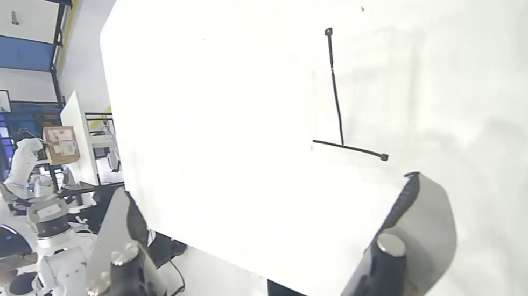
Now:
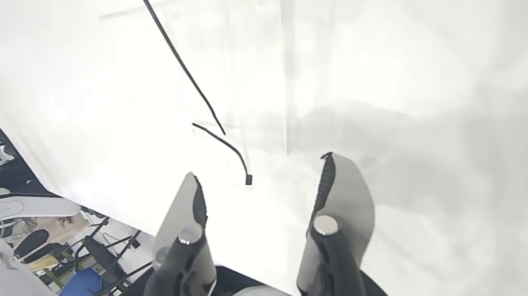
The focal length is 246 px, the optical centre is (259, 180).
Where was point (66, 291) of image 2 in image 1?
out of view
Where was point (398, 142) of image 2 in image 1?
[517, 136]
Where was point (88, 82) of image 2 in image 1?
[225, 120]
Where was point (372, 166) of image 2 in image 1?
[492, 160]
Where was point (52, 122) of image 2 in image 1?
[173, 156]
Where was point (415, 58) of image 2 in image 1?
[526, 72]
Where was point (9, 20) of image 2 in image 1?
[180, 84]
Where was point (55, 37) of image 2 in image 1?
[212, 91]
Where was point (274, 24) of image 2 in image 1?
[406, 63]
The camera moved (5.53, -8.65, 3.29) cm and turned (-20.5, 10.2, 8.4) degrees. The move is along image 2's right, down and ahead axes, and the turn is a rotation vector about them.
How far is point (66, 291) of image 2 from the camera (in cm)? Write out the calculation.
Same point in image 1: out of view, so can't triangulate
Depth by eye ≈ 240.1 cm
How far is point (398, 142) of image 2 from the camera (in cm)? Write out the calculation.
Same point in image 1: (517, 136)
Lens distortion: small
Corrected for the turn = (517, 136) rotated by (20.5, -10.2, -8.4) degrees = (454, 14)
Shift in y = 14 - 142 = -128 px
Pixels from centre = 14 - 180 = -166 px
Depth = (focal length * move down - pixels from centre * move ahead) / shift = (246 * (-8.65) - (-166) * 3.29) / (-128) = (-2127.9 - (-546.14)) / (-128) = -1581.76 / (-128) = 12.4 cm
